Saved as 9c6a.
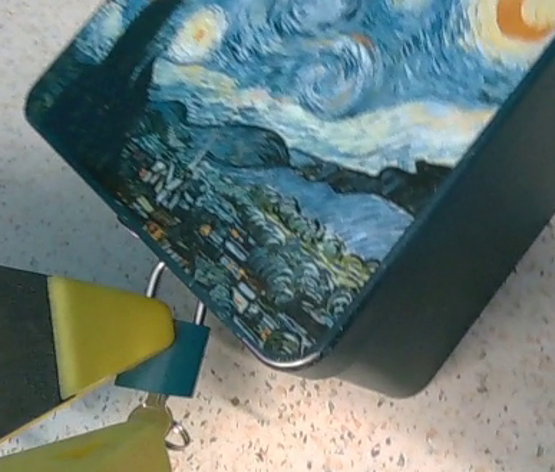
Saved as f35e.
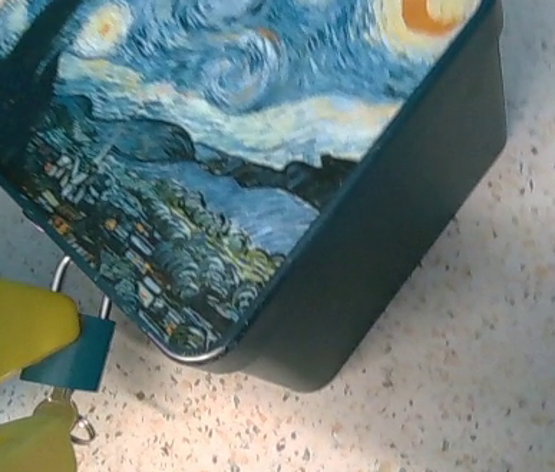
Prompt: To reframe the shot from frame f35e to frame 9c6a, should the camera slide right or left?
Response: left

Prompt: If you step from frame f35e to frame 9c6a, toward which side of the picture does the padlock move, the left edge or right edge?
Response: right edge

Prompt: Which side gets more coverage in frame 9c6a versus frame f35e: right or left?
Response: left

